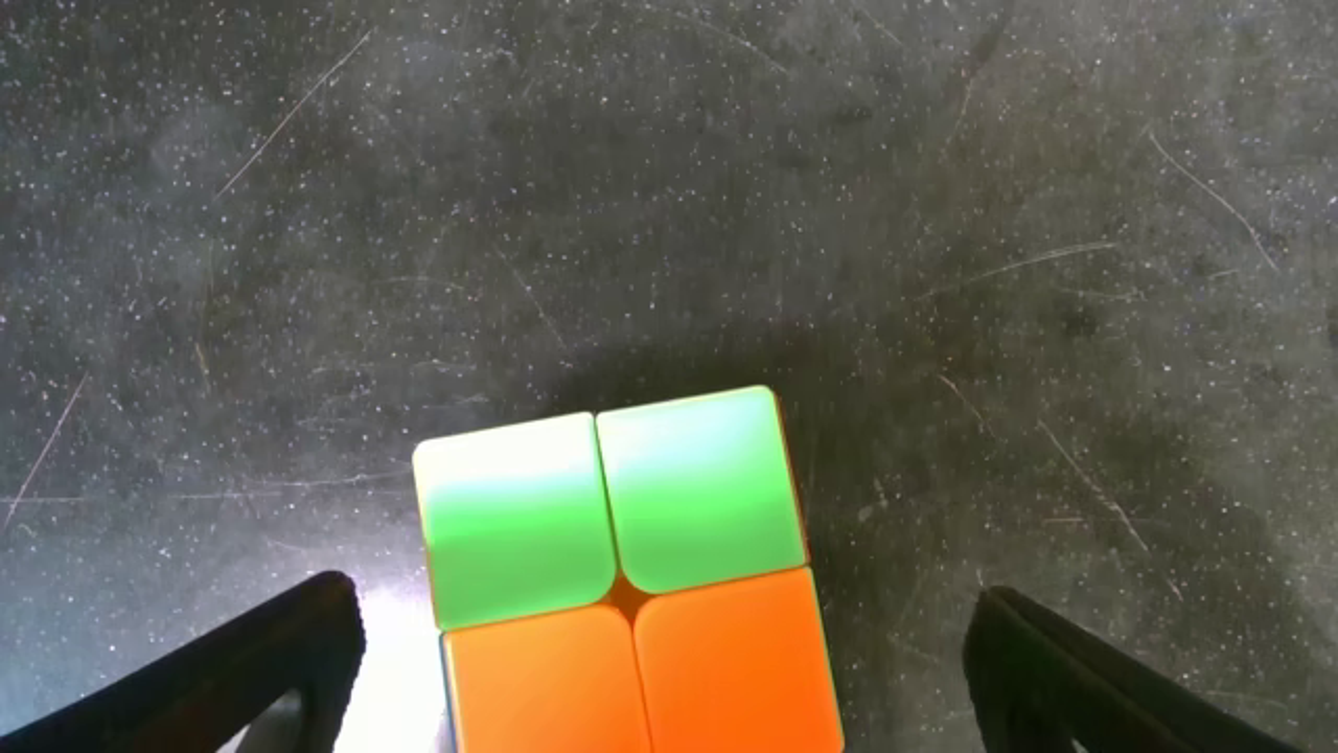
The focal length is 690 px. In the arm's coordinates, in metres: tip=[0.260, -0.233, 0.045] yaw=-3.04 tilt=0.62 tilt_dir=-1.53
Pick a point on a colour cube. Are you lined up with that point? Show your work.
Colour cube: at (613, 569)
Spot straight below the gripper: (667, 593)
Error right in the image ≈ -0.008 m
Error up in the image ≈ 0.005 m
Image right, in the arm's axes = (cos(yaw), sin(yaw)) = (cos(-3.04), sin(-3.04)) = (-0.995, -0.101)
Image up, in the arm's axes = (-sin(yaw), cos(yaw)) = (0.101, -0.995)
Move = error right × image right + error up × image up = -0.008 × (-0.995, -0.101) + 0.005 × (0.101, -0.995) = (0.008, -0.004) m
Goal = tip + move = (0.260, -0.233) + (0.008, -0.004) = (0.268, -0.237) m
Distance to move = √(0.008² + (-0.004)²) = 0.009 m
Lined up (within 0.02 m)? 0.009 < 0.02, so yes
